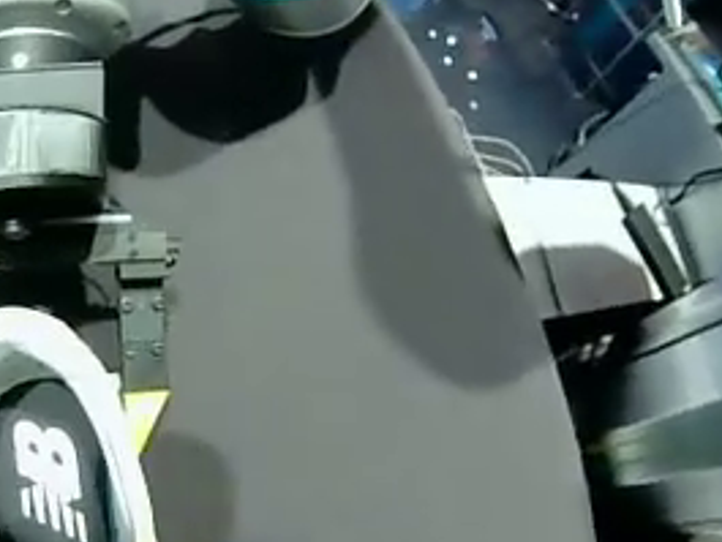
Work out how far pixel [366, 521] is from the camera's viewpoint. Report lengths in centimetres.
31.0 cm
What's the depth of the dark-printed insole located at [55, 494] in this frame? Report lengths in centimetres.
21.4 cm
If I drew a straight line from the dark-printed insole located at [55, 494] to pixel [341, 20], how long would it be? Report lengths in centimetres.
31.5 cm
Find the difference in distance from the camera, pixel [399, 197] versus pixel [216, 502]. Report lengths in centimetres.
14.3 cm
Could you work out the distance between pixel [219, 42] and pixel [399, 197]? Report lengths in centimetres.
18.5 cm
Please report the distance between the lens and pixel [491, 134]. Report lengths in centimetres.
178.9 cm
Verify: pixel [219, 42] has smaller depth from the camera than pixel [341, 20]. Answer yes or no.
no
